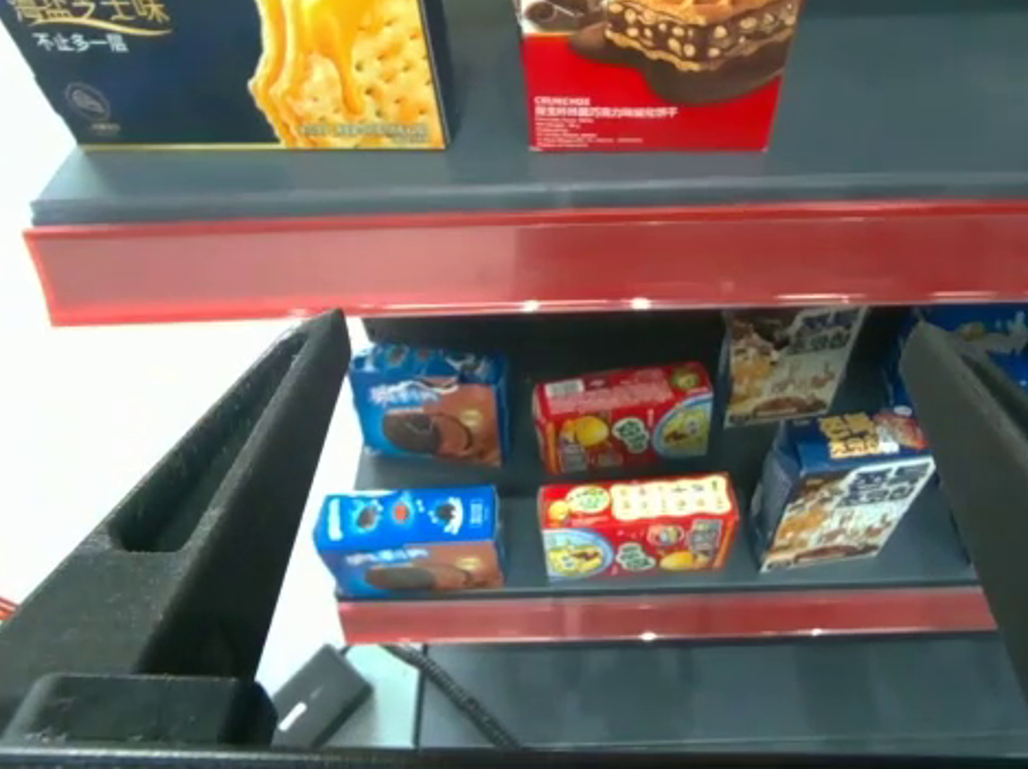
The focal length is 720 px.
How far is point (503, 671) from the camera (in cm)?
94.7
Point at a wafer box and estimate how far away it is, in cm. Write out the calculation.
Pixel: (652, 53)
Edges: (524, 65), (785, 65)
Size in the image = 785 - 524 = 261 px
Actual size ≈ 9.5 cm
Depth = focal length * actual size / size in the image = 720 * 9.5 / 261 = 26.2 cm
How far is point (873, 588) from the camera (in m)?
0.58
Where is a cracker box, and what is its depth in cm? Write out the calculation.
Pixel: (220, 64)
Edges: (31, 64), (448, 64)
Size in the image = 448 - 31 = 417 px
Actual size ≈ 15.9 cm
Depth = focal length * actual size / size in the image = 720 * 15.9 / 417 = 27.5 cm
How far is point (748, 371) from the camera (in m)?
0.64
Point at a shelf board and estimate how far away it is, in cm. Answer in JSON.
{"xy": [1022, 134], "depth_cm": 29.6}
